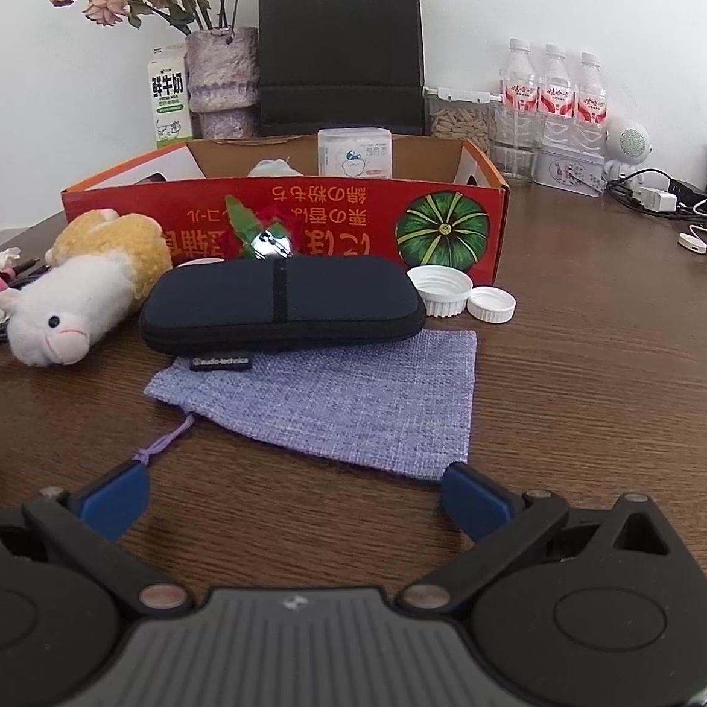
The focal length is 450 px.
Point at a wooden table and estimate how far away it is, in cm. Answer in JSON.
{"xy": [598, 380], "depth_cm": 19.6}
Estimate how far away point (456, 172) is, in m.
0.430
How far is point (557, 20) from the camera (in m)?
0.473
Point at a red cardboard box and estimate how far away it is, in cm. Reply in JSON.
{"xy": [356, 212], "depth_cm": 26.4}
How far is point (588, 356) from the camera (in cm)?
21.3
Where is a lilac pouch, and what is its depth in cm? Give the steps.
Position in the image: (332, 399)
Endpoints: (144, 389), (472, 408)
Size in pixels = sqrt((472 - 144)^2 + (408 - 389)^2) = 329 px
Actual size: about 14.6 cm
Distance = focal length * actual size / size in pixels = 450 * 14.6 / 329 = 20.0 cm
